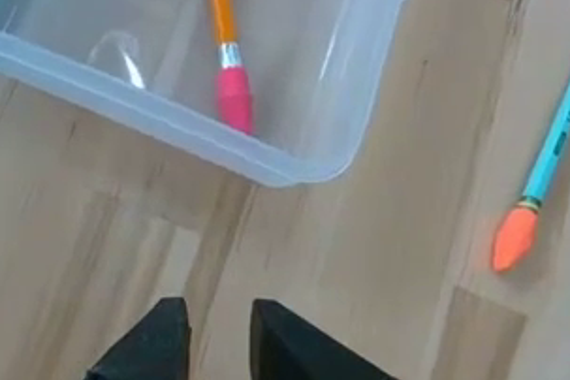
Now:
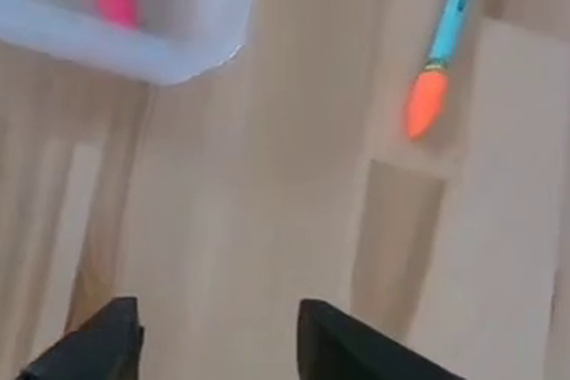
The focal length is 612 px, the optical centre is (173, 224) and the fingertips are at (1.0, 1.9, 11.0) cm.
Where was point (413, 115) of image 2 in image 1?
[501, 248]
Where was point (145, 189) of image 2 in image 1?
[237, 278]
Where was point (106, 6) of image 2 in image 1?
[226, 108]
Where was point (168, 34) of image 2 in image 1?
[278, 143]
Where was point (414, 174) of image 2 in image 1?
[496, 305]
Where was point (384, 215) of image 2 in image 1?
[462, 341]
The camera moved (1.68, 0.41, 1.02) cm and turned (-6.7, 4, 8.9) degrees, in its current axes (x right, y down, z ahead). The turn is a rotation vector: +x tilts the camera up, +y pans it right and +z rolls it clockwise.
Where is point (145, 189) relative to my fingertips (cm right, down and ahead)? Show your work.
In image 1: (237, 278)
Lens distortion: small
Without the rotation = (237, 278) rotated by (6.7, -4, -8.9) degrees = (196, 199)
Disparity in x = 196 − 145 = 51 px
Pixels from centre = 196 − 173 = 23 px
Depth = (focal length × move right − pixels from centre × move ahead) ÷ disparity = (612 × 1.68 − 23 × 1.02) ÷ 51 = (1028.16 − 23.46) ÷ 51 = 1004.7 ÷ 51 = 19.7 cm
Right of the camera = (x − centre x) × depth ÷ focal length = (145 − 173) × 19.7 ÷ 612 = -0.9 cm
Down from the camera = (y − centre y) × depth ÷ focal length = (189 − 224) × 19.7 ÷ 612 = -1.1 cm
From the fingertips = (right, down, depth) − fingertips = (-0.9, -1.1, 19.7) − (1.0, 1.9, 11.0) = (-1.9, -3.0, 8.7) cm
If I closed now, would that point be between the fingertips? no
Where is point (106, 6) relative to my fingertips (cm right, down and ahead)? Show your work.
In image 1: (226, 108)
Lens distortion: small
Without the rotation = (226, 108) rotated by (6.7, -4, -8.9) degrees = (159, 29)
Disparity in x = 159 − 106 = 53 px
Pixels from centre = 159 − 173 = -14 px
Depth = (focal length × move right − pixels from centre × move ahead) ÷ disparity = (612 × 1.68 − (-14) × 1.02) ÷ 53 = (1028.16 − (-14.28)) ÷ 53 = 1042.44 ÷ 53 = 19.7 cm
Right of the camera = (x − centre x) × depth ÷ focal length = (106 − 173) × 19.7 ÷ 612 = -2.2 cm
Down from the camera = (y − centre y) × depth ÷ focal length = (6 − 224) × 19.7 ÷ 612 = -7.0 cm
From the fingertips = (right, down, depth) − fingertips = (-2.2, -7.0, 19.7) − (1.0, 1.9, 11.0) = (-3.2, -8.9, 8.7) cm
If I closed now, would that point be between the fingertips? no
